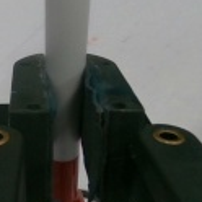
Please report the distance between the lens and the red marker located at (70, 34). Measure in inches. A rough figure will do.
Close to 3in.
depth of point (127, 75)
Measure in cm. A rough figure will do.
20cm from the camera.
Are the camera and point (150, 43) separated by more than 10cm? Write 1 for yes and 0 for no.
1
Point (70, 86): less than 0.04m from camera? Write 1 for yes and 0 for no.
0
